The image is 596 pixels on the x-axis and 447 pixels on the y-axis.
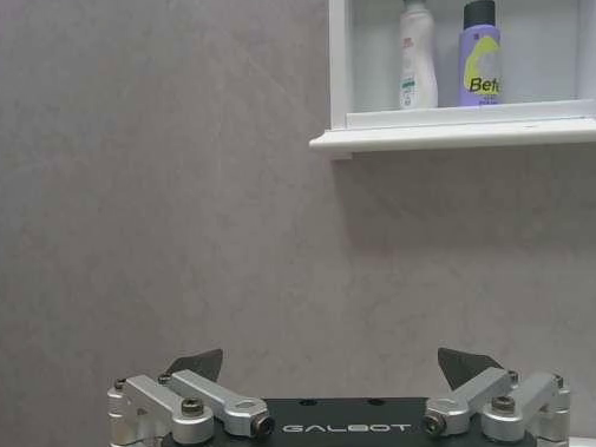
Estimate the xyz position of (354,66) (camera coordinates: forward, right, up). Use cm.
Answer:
(60.3, 7.3, 20.0)

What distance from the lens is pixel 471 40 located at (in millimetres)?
524

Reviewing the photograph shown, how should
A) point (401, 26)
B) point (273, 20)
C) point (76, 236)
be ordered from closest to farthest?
point (401, 26) < point (273, 20) < point (76, 236)

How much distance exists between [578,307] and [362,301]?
0.27 meters

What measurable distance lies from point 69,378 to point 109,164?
357 millimetres

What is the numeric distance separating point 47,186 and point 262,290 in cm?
39.0

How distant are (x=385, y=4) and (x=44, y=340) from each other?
72.7 centimetres

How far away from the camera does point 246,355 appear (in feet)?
2.20

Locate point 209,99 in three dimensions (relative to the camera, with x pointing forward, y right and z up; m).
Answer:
(0.666, -0.124, 0.174)

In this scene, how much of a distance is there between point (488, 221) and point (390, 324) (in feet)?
0.60

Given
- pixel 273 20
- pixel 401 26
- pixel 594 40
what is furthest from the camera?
pixel 273 20

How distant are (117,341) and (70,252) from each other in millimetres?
159

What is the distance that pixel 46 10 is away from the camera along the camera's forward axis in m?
0.73

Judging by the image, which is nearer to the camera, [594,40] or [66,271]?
[594,40]

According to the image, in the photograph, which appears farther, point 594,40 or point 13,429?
point 13,429

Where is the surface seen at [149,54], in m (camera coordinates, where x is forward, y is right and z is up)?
(0.688, -0.214, 0.243)

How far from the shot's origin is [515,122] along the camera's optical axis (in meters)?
0.47

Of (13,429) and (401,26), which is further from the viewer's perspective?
(13,429)

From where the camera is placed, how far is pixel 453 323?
23.36 inches

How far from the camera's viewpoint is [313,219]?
2.069 feet

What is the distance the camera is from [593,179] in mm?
546

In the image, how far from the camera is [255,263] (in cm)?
65.6

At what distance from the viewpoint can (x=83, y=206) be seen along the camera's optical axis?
2.397ft
